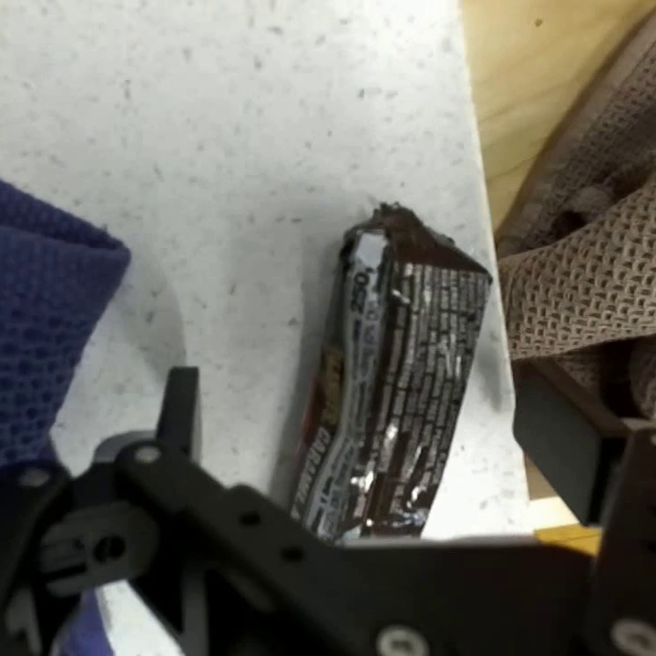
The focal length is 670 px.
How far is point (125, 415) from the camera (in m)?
0.179
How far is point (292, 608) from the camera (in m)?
0.076
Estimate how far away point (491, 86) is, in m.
0.294
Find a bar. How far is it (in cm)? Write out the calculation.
Location: (399, 393)
Edges: (323, 364), (465, 393)
Span in pixels = √((465 - 323)² + (393 - 364)²) = 145 px
Physical span ≈ 3.2 cm
Depth = focal length × physical span / span in pixels = 670 × 3.2 / 145 = 14.8 cm
